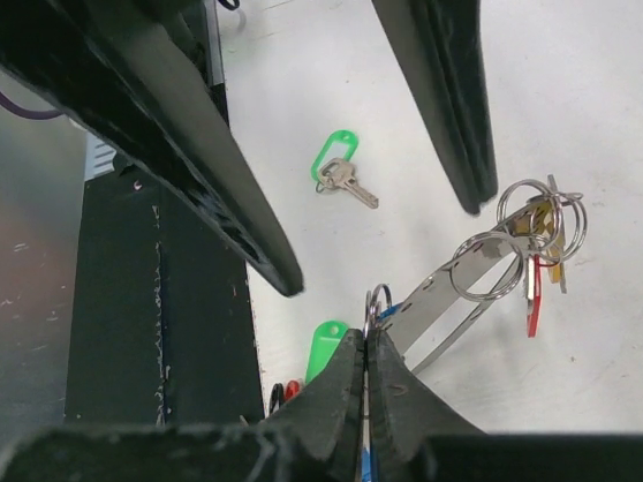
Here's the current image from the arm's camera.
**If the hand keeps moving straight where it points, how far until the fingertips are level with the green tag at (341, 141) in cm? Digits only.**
23.2

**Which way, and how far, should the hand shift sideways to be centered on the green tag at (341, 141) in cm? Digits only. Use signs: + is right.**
-2.1

